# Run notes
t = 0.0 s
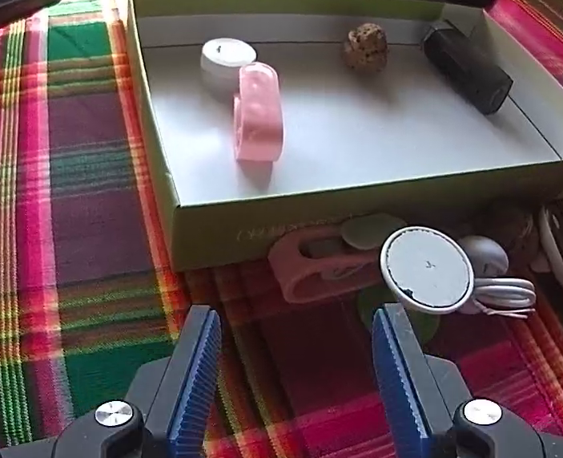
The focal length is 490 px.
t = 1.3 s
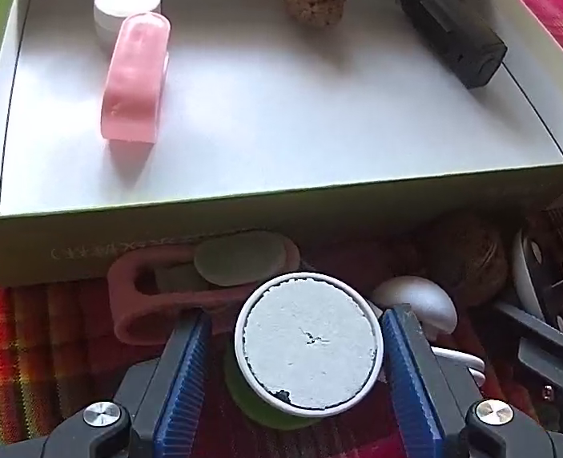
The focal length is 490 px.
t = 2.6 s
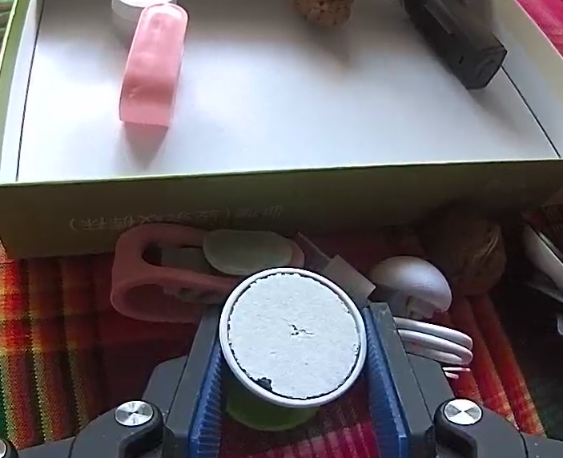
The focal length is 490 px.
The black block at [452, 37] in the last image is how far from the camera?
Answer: approx. 217 mm
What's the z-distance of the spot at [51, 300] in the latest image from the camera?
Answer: approx. 128 mm
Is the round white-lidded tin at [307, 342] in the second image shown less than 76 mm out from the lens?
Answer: no
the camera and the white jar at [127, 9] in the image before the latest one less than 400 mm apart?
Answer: yes
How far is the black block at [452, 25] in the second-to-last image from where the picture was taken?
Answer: approx. 205 mm
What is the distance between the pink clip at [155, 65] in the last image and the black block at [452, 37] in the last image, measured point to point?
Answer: approx. 146 mm
